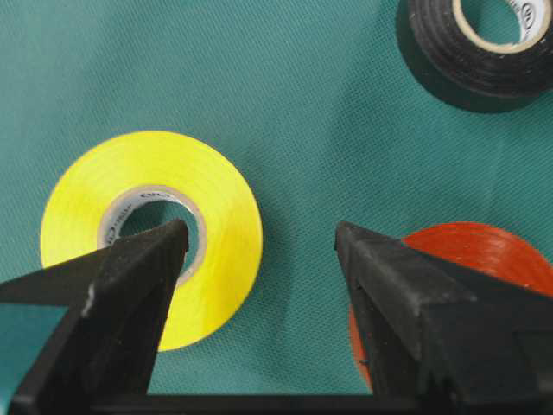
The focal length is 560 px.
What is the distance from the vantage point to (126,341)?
12.2 cm

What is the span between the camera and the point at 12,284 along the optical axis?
0.318 feet

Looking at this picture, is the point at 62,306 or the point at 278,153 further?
the point at 278,153

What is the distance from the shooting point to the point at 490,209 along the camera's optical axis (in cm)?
21.0

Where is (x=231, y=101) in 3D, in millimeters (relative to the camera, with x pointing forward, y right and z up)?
(213, -16, 43)

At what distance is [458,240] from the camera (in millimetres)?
189

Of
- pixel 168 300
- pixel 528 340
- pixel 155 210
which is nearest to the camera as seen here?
pixel 528 340

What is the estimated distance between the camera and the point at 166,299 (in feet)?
0.459

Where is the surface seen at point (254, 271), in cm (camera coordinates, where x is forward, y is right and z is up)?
(18.5, -0.6, -1.8)

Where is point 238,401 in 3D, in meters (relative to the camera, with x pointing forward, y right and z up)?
(0.080, -0.005, -0.026)

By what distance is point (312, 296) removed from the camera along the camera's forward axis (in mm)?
203

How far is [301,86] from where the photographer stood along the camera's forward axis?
0.214 m

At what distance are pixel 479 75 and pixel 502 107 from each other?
18 millimetres

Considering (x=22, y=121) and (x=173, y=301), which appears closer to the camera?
(x=173, y=301)

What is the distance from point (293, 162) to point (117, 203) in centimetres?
6.5

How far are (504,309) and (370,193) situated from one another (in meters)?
0.124

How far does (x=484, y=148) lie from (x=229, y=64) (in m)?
0.102

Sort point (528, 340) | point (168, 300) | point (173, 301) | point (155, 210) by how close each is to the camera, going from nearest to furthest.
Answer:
point (528, 340), point (168, 300), point (173, 301), point (155, 210)

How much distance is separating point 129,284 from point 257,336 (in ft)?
0.323

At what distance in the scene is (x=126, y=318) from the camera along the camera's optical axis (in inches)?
4.41

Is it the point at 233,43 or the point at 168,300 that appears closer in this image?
the point at 168,300

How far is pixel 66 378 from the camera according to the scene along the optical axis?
0.083 m
